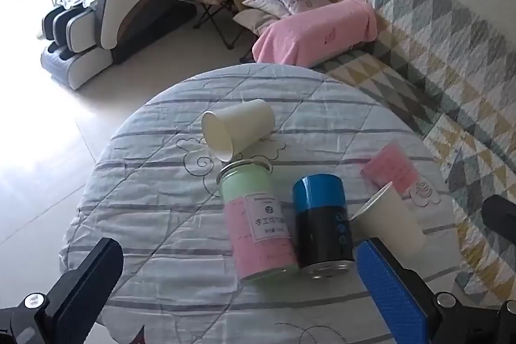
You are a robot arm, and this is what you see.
Q: Suppose the pink card located at [391, 165] and the white paper cup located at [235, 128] trade spots. Would the pink card located at [391, 165] then be the one farther right in the image?
A: no
Q: Sliding the patterned cover located at [439, 54] straight sideways out of the frame, which way is the longer trip, right or left?
A: left
Q: In the camera image, which one lacks the other on its right side: the pink card located at [391, 165] or the white paper cup?
A: the pink card
